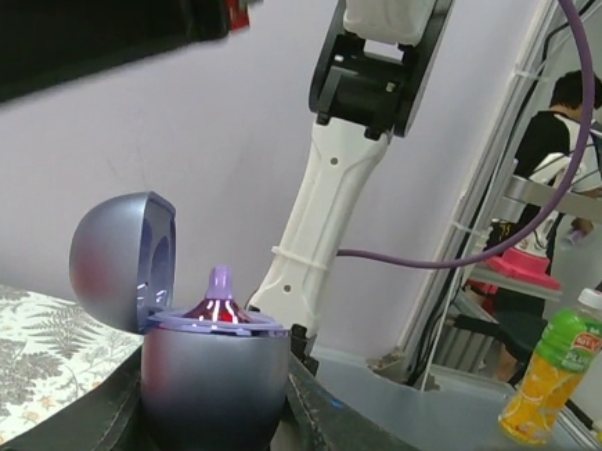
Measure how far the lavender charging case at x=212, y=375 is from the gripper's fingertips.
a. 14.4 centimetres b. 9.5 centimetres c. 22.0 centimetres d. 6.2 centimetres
d
